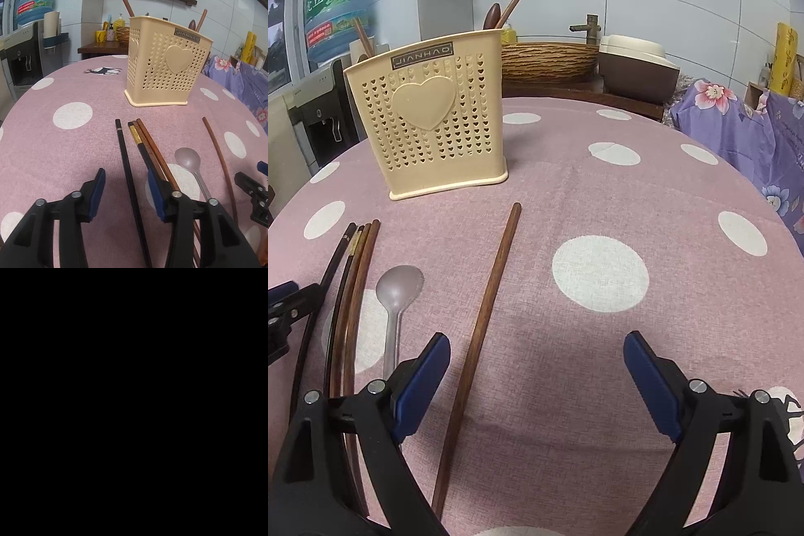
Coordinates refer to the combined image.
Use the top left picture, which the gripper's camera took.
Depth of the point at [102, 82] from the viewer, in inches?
About 10.8 inches from the camera.

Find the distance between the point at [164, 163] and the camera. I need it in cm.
14.9 centimetres from the camera.

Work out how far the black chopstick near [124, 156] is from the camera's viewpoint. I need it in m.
0.152 metres.

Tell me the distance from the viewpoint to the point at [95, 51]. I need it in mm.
Somewhere near 628 millimetres.

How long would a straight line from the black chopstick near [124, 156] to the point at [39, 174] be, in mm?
Approximately 110 millimetres.

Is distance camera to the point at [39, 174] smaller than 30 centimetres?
yes

